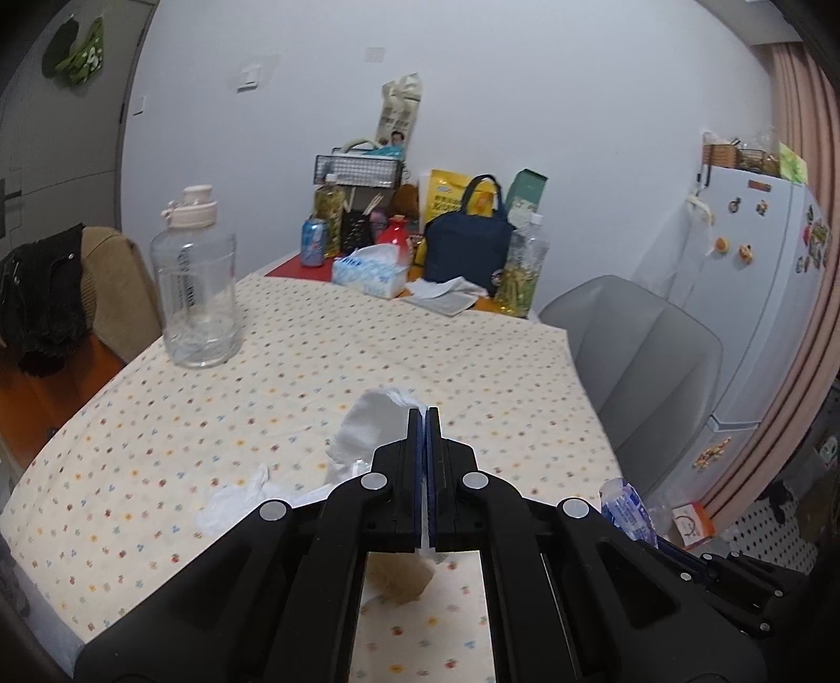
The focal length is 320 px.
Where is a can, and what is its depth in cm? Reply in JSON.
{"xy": [313, 233], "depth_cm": 72.5}
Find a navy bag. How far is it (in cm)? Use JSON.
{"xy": [465, 245], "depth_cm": 73.3}
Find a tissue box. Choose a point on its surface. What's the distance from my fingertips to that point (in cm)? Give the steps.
Where the fingertips would meet: at (418, 420), depth ≈ 13.1 cm
Tissue box: at (377, 278), depth ≈ 62.9 cm
Forward = object depth - fingertip depth = 62.9 - 13.1 = 49.8 cm
Right of the fingertips ≈ -8.2 cm
Down from the fingertips ≈ -14.9 cm
Distance = sqrt(forward^2 + right^2 + down^2) = sqrt(49.8^2 + (-8.2)^2 + (-14.9)^2) = 52.6 cm
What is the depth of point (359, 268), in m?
0.638
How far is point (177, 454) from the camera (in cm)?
23.8
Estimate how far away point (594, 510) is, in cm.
6.3
